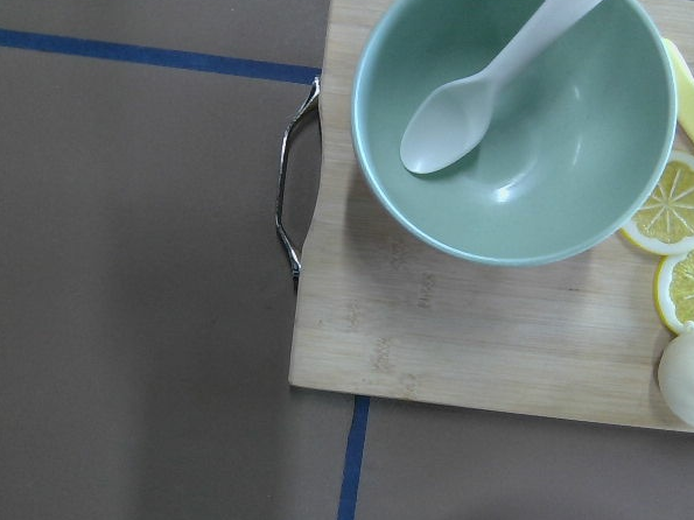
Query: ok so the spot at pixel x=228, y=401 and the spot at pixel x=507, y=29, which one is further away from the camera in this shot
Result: The spot at pixel x=228, y=401
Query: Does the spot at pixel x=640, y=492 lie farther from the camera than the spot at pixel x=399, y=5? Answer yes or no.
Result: Yes
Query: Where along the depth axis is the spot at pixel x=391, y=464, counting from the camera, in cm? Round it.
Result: Approx. 32cm
